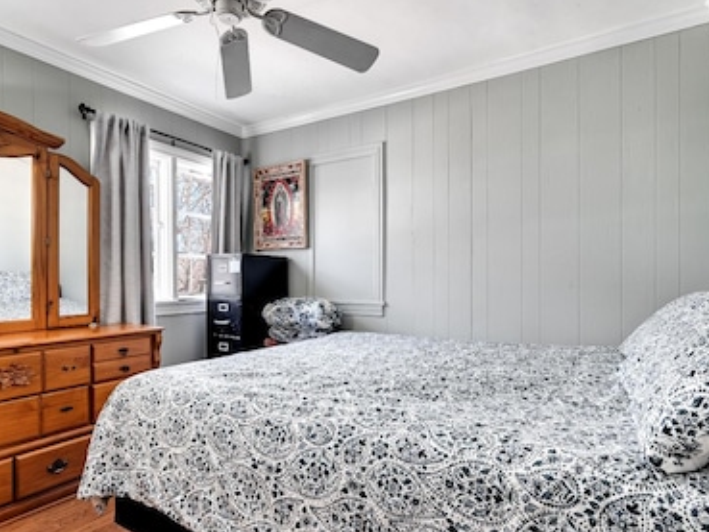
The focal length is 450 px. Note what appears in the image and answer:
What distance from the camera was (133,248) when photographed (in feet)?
10.4

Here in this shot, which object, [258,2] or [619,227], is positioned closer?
[258,2]

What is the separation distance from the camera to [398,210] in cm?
367

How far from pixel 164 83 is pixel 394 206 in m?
2.00

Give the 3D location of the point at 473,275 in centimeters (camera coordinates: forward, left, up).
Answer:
(335, -84, -7)

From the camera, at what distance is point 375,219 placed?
12.3 ft

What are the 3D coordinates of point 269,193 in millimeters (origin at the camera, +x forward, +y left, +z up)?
(4240, 815, 684)

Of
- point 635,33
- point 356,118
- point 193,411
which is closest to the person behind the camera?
point 193,411

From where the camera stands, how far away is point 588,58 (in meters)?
3.03

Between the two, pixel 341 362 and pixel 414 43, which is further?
pixel 414 43

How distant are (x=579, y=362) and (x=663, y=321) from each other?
0.45 meters

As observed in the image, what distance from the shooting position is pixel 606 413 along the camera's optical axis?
4.65ft

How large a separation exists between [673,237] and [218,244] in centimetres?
331

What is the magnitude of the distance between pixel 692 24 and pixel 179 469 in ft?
11.3

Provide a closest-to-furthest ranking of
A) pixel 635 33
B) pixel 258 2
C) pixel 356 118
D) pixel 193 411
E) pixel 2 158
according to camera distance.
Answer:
1. pixel 193 411
2. pixel 258 2
3. pixel 2 158
4. pixel 635 33
5. pixel 356 118

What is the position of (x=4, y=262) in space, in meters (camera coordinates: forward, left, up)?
(2.42, 1.99, 0.02)

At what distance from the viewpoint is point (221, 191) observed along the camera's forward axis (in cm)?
400

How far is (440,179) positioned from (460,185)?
155 mm

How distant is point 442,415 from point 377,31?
7.64ft

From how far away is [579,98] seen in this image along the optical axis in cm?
306

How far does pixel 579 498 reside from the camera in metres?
1.00

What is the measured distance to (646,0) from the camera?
8.59ft

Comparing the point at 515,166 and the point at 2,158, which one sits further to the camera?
the point at 515,166
